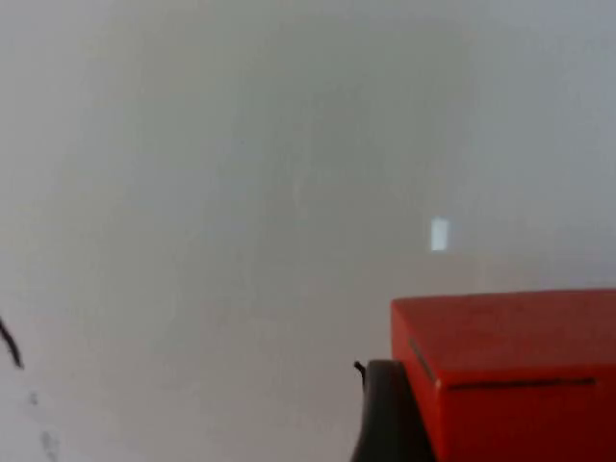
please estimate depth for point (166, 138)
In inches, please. 6.3 inches.
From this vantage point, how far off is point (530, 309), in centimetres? 11.4 centimetres.
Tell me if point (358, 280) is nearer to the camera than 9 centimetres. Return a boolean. False
